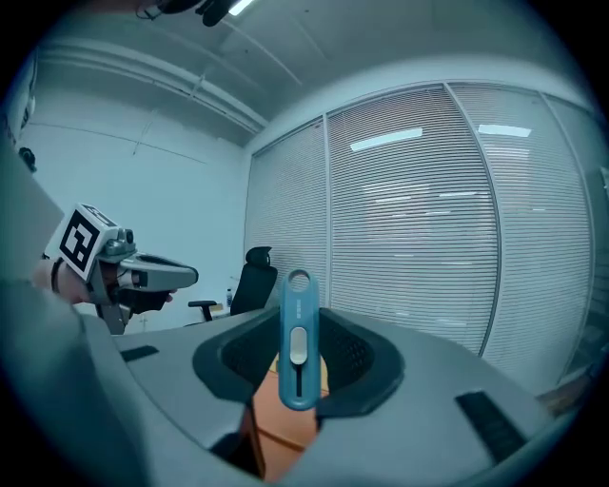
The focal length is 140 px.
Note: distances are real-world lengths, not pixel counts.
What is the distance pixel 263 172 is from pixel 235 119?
89.2cm

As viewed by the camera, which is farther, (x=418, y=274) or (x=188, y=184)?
(x=188, y=184)

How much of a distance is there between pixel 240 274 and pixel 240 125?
200.6 cm

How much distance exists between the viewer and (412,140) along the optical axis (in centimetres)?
71.3

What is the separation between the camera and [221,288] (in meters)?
1.649

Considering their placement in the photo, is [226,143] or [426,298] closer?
[426,298]

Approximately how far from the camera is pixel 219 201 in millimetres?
1660

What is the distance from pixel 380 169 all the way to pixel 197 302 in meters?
1.740

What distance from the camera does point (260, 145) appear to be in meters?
1.668

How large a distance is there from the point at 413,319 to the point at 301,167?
4.792 feet

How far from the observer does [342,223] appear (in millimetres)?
997

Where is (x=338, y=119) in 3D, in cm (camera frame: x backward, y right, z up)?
(-104.6, 30.6, 108.6)

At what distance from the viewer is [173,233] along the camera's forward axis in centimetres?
123.0

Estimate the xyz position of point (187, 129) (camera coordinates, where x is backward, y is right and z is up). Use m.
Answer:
(-1.236, -1.462, 1.393)

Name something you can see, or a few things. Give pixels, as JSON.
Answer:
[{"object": "utility knife", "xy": [297, 343]}]

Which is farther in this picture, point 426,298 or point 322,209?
point 322,209

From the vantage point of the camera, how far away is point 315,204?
114.6cm

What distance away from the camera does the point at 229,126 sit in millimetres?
1711
